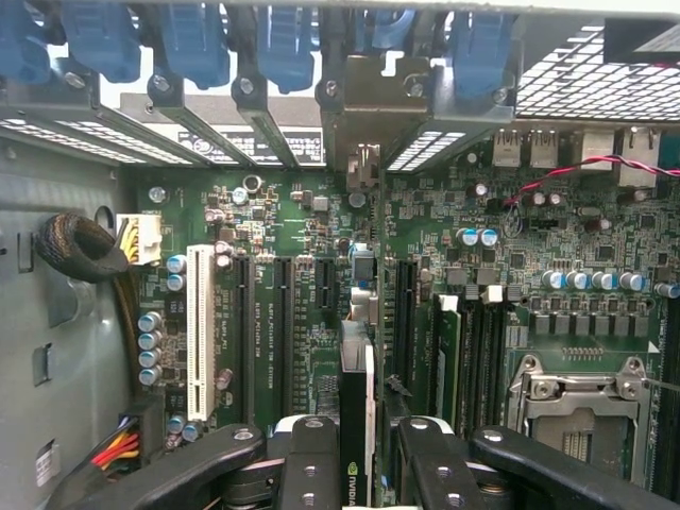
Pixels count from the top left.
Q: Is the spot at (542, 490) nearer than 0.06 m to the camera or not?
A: No.
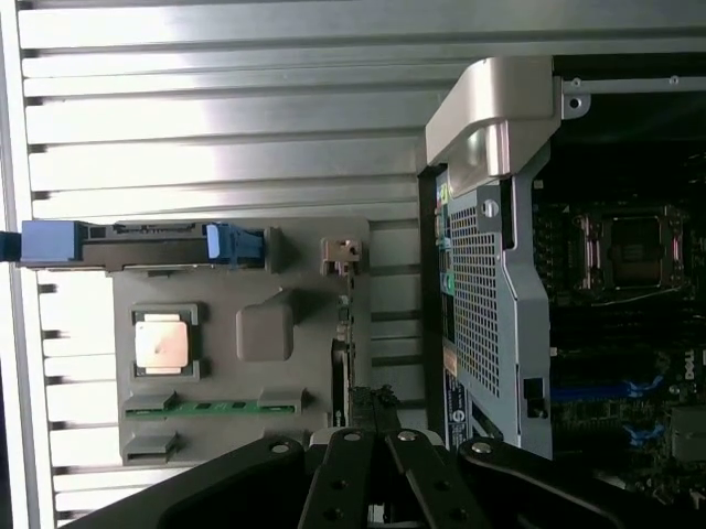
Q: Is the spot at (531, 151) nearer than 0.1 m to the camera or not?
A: No.
